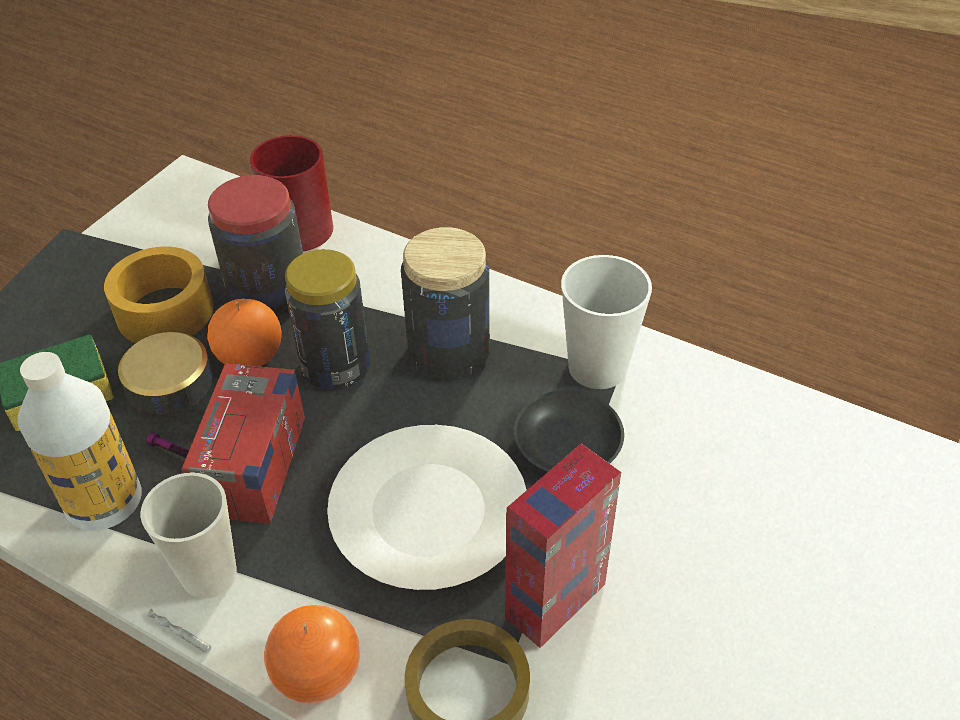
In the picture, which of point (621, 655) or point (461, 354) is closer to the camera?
point (621, 655)

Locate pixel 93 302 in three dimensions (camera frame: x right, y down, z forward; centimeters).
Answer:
(-41.5, -6.2, 110.7)

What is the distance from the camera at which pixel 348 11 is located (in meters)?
3.199

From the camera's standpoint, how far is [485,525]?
0.897m

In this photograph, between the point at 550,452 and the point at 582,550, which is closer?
the point at 582,550

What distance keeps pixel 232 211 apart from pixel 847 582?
0.657 metres

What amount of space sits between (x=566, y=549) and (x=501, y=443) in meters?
0.230

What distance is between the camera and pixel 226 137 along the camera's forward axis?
8.997 feet

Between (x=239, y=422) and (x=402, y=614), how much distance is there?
0.716 ft

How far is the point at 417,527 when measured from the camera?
899 mm

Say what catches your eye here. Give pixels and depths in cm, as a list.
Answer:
- jar (254,238): 100.7 cm
- plate (424,506): 91.4 cm

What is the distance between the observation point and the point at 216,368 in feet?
3.405

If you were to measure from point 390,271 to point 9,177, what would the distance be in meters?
1.894

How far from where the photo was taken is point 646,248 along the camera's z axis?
2.413 meters

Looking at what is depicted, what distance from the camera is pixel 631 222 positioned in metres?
2.479

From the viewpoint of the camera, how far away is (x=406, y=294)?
961 mm

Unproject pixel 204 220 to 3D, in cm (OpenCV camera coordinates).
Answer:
(-32.1, -16.2, 120.1)

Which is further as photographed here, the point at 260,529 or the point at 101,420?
the point at 260,529
